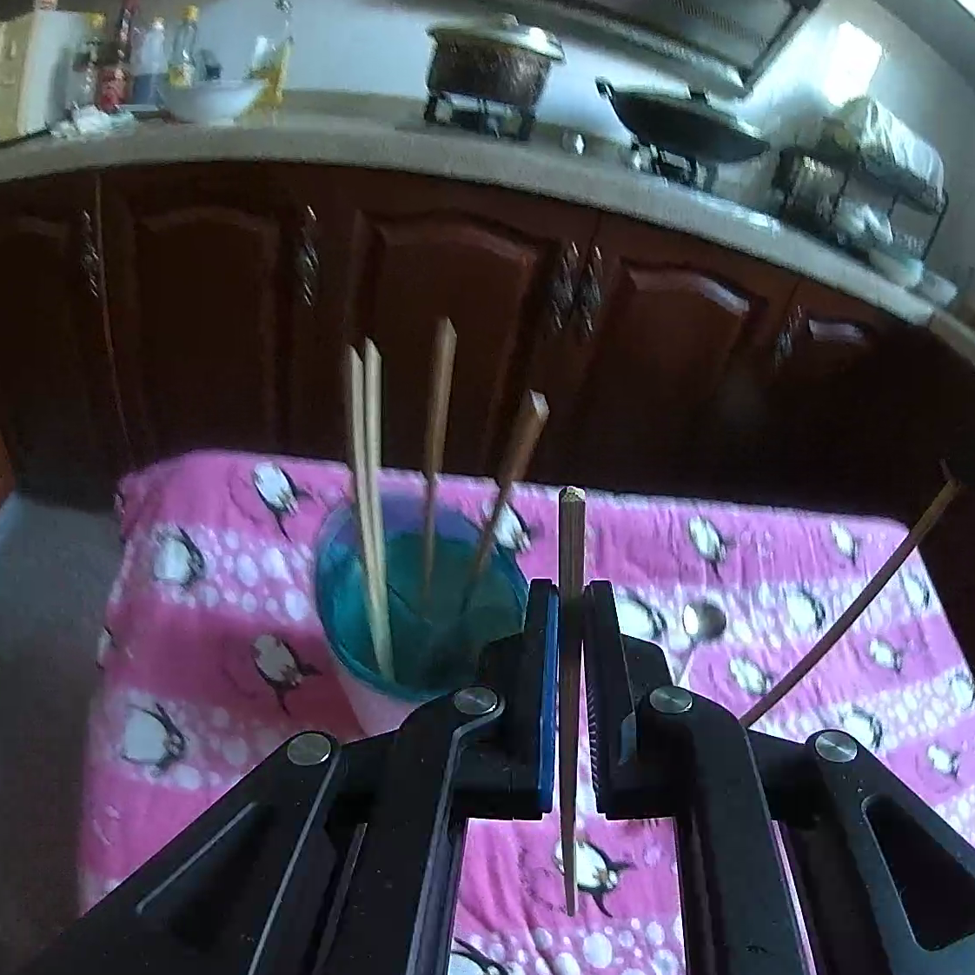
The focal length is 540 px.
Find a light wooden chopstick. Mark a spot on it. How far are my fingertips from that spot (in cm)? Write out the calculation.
Where the fingertips would meet: pixel (564, 610), depth ≈ 13.1 cm
Light wooden chopstick: pixel (531, 418), depth ≈ 28.7 cm
Ahead = object depth - fingertip depth = 28.7 - 13.1 = 15.6 cm
Right of the fingertips ≈ -1.8 cm
Down from the fingertips ≈ -6.3 cm
Distance = √(ahead² + right² + down²) = √(15.6² + (-1.8)² + (-6.3)²) = 16.9 cm
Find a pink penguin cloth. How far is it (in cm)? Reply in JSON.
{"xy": [217, 661], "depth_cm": 29.4}
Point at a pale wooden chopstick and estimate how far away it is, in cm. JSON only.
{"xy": [444, 348], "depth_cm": 27.5}
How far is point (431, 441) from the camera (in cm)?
28.9
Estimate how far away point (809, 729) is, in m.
0.390
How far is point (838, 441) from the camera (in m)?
1.146
